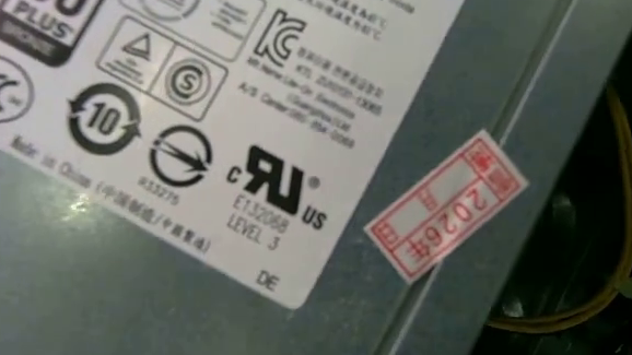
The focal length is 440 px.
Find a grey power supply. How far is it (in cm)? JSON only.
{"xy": [114, 326], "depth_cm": 4.0}
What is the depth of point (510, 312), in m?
0.192
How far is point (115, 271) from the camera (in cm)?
4.0
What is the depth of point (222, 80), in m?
0.041
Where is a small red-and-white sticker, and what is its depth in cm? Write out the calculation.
Pixel: (446, 204)
Endpoints: (387, 257), (506, 156)
Span in the image = √((506 - 387)² + (257 - 156)²) = 156 px
Real span ≈ 1.5 cm
Depth = focal length · real span / span in the image = 440 · 1.5 / 156 = 4.2 cm
